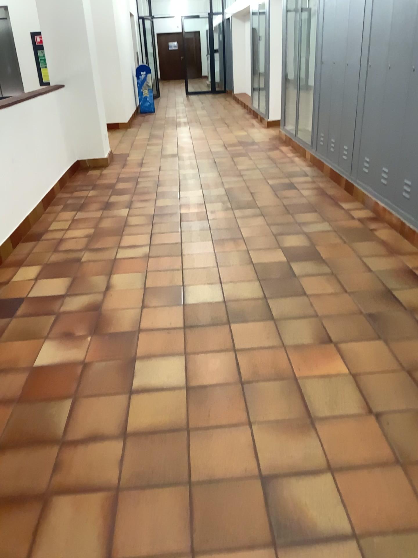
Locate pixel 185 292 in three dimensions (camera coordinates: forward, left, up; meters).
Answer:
(2.91, 0.14, -0.12)

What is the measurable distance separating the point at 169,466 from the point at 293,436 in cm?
49

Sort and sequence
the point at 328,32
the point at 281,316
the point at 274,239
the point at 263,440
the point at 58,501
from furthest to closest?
the point at 328,32 > the point at 274,239 > the point at 281,316 > the point at 263,440 > the point at 58,501

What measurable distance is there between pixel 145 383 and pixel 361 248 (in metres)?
2.05

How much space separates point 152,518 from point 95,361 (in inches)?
37.2

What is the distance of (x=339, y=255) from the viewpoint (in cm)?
335

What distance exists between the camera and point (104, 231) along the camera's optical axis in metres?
4.00

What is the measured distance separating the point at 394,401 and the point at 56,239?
2926mm

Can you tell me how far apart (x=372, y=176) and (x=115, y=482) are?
338cm

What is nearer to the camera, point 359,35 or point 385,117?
point 385,117

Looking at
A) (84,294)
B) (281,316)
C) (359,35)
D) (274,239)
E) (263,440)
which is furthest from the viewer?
(359,35)

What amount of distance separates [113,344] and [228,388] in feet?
2.30

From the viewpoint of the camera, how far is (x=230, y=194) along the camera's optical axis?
4805 millimetres

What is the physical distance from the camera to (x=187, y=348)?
2359 millimetres

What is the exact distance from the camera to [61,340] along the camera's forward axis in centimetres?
248

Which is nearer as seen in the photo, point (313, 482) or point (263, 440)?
point (313, 482)

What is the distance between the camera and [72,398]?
6.69 ft

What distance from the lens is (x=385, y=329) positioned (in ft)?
7.99

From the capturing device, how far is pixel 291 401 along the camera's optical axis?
1970 mm

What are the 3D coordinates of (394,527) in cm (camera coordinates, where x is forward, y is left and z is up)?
(144, -58, -79)

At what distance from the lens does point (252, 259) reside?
10.9 ft

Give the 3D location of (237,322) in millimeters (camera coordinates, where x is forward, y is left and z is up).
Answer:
(2562, -161, -274)

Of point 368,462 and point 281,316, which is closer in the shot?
point 368,462
